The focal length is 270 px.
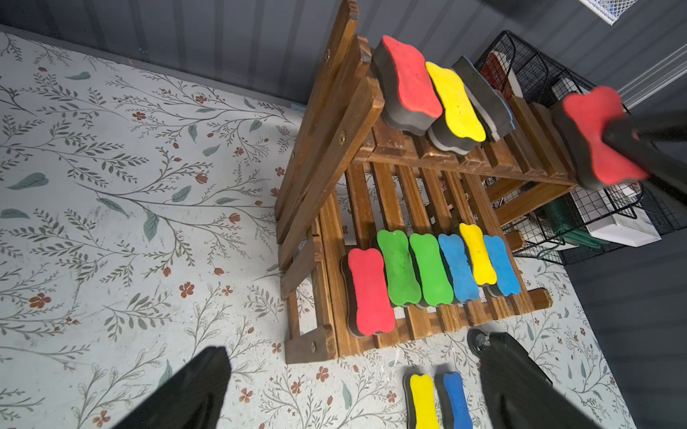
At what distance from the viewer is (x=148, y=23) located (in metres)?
0.418

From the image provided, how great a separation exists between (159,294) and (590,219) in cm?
68.5

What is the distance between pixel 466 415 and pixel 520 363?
390 millimetres

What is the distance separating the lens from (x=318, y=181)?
223 mm

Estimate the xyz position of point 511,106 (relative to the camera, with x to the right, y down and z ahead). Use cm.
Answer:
(18.9, -11.3, 29.2)

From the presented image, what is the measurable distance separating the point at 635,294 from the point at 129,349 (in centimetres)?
92.5

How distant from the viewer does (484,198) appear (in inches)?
15.06

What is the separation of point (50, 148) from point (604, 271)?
106.0cm

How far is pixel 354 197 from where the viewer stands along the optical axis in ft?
0.947

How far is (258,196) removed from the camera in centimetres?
41.8

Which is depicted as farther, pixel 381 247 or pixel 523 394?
pixel 381 247

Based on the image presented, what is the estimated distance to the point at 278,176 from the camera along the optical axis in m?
0.446

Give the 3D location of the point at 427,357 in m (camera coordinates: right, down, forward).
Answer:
(0.130, 0.206, 0.413)

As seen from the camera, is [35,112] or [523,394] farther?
[35,112]

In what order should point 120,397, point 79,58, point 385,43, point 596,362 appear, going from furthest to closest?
point 596,362 > point 79,58 > point 120,397 > point 385,43

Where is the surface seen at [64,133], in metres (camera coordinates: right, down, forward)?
(-0.360, -0.098, 0.352)

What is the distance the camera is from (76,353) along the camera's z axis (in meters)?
0.275

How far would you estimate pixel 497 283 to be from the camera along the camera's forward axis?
30.2cm

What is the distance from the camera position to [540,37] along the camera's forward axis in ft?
1.587

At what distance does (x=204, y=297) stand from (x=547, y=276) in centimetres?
70.5

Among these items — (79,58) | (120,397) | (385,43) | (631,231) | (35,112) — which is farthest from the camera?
(631,231)

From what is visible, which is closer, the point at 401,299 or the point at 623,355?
the point at 401,299

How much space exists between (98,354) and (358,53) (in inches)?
14.27
